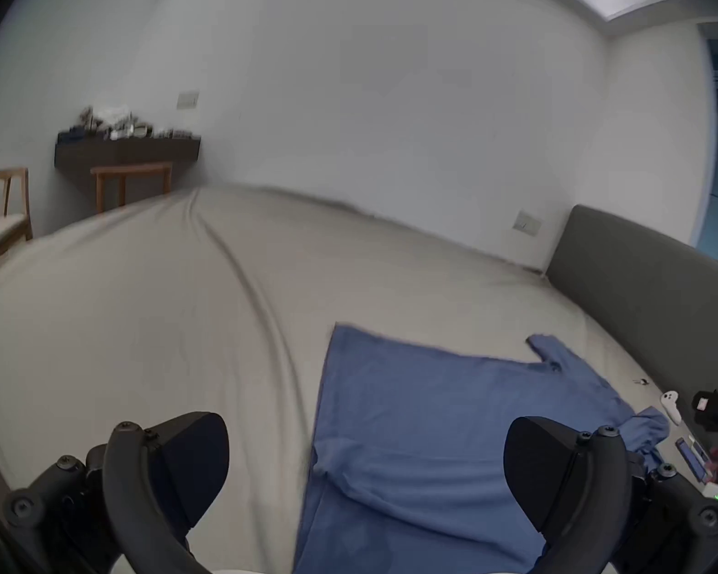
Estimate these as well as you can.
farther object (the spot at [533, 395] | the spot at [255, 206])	the spot at [255, 206]
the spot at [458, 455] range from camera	26 cm
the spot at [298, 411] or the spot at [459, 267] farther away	the spot at [459, 267]
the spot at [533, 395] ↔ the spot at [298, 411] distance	42 cm
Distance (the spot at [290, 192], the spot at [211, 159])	57 cm
